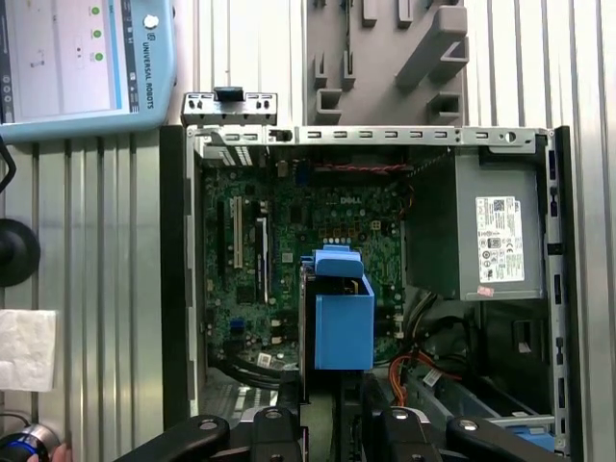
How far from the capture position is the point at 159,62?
1.452 ft

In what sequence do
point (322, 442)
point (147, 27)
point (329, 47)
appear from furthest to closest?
point (329, 47)
point (147, 27)
point (322, 442)

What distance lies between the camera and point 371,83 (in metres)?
0.495

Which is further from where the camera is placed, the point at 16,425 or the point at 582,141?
the point at 582,141

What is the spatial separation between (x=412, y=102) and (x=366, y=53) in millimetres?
88

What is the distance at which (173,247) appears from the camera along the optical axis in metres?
0.309

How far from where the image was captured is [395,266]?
47.9 centimetres

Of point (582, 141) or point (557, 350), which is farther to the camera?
point (582, 141)

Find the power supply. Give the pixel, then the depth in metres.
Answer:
(480, 241), 0.343 metres

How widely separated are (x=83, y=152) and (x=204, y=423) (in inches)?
18.65

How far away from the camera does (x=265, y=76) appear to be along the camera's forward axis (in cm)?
49.3

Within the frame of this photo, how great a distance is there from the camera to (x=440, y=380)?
1.466ft

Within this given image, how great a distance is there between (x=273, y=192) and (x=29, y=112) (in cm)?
30.1

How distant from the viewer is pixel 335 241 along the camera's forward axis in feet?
1.537

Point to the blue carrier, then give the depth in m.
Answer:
(345, 322), 0.127 m

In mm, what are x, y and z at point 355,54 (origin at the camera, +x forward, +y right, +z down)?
(494, 61, -237)

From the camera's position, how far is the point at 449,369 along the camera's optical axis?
0.470 m

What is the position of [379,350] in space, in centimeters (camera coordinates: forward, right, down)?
(47.3, 8.9, 14.3)

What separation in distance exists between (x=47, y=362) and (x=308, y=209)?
1.210ft
